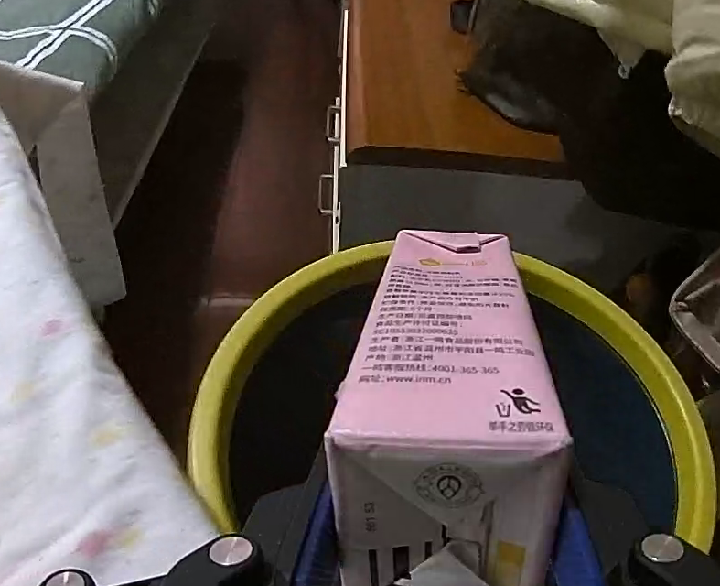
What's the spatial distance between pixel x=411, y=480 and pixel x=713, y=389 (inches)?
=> It's about 17.8 in.
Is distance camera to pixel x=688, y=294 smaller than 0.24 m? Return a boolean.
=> false
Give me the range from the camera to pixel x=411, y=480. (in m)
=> 0.089 m, roughly.
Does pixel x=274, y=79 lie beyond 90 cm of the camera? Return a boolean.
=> true
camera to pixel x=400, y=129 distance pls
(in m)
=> Approximately 0.629 m.
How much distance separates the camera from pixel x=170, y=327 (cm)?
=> Looks like 121.0 cm.
